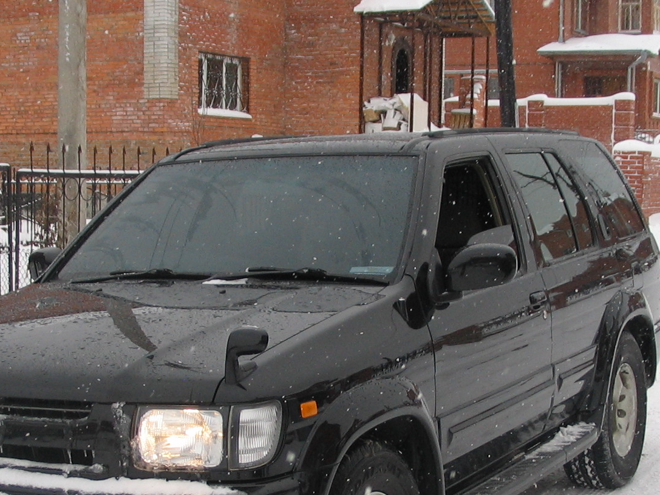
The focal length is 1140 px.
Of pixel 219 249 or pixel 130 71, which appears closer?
pixel 219 249

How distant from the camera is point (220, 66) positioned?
25908mm

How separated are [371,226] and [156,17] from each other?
20650 mm

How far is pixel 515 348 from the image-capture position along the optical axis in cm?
484

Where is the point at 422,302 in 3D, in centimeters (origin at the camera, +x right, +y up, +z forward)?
(33, -20, 416)

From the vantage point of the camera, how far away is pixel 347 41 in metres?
27.2

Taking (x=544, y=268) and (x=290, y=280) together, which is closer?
(x=290, y=280)

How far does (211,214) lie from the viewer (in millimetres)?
4724

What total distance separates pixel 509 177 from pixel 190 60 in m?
20.1

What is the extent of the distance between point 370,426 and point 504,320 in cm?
130

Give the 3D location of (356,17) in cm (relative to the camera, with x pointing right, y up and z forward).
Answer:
(60, 531, 2717)

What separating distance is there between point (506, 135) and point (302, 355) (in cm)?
230

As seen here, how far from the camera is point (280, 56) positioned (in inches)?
1088

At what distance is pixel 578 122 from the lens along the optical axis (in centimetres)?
3084

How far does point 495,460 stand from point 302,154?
1.53m

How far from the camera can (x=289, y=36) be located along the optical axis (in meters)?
27.7

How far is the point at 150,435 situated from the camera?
3249mm

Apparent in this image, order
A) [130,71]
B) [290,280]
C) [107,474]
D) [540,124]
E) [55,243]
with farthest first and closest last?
[540,124] → [130,71] → [55,243] → [290,280] → [107,474]

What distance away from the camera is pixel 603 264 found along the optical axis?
5922 millimetres

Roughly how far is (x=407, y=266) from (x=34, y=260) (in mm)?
1761

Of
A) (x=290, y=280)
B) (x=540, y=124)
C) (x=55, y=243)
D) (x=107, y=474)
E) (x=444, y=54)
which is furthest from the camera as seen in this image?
(x=444, y=54)

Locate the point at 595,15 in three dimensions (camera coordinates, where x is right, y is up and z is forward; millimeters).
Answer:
(10895, 9480, 48396)
